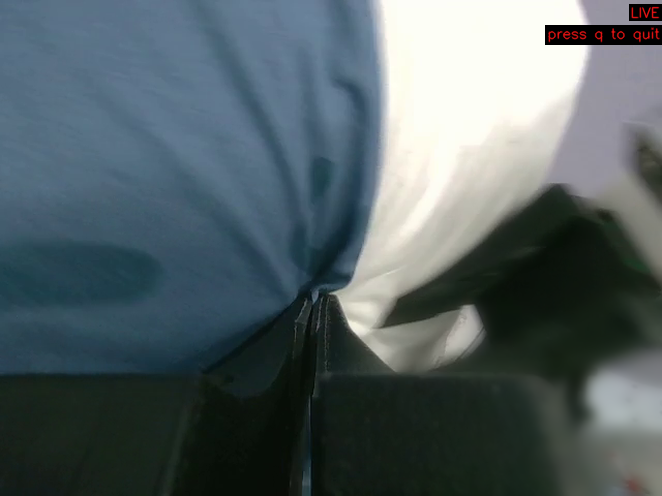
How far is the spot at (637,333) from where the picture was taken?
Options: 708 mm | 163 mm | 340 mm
163 mm
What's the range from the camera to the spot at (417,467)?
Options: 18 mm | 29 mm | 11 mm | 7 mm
29 mm
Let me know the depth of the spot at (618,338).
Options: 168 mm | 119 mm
168 mm
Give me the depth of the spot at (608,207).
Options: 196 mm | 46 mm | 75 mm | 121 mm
196 mm
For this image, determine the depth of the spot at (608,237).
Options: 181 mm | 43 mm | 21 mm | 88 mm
181 mm
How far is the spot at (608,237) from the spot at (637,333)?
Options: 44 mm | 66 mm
44 mm
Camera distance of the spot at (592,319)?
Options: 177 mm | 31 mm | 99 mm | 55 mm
177 mm
